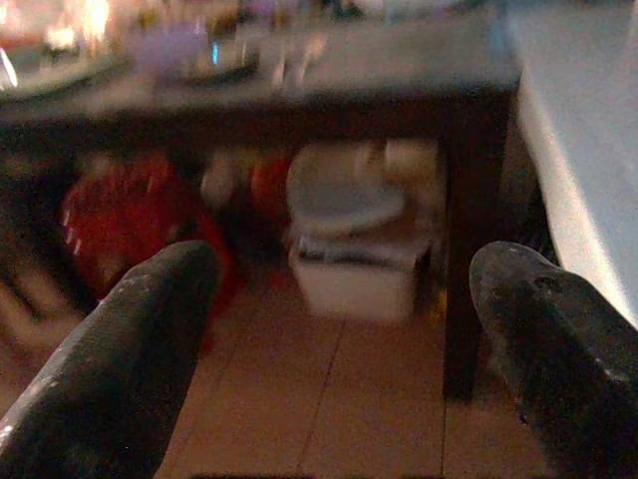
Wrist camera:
Identify whichever of point (311, 354) and point (320, 96) lies farther from the camera. Format: JSON
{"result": "point (311, 354)"}

Identify whichever of point (305, 50) and point (248, 193) lies farther from the camera. Format: JSON
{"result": "point (248, 193)"}

From where this photo was taken, how far away is point (291, 183) in metres? Format: JSON
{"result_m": 1.001}

Depth reading at point (107, 252) in metres? Format: JSON
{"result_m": 0.873}

Where along the depth axis is point (359, 279), counting from the camera in metres? Format: JSON
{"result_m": 0.916}

What's the distance between point (248, 193) and point (305, 50) in metres? Format: JSON
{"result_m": 0.597}

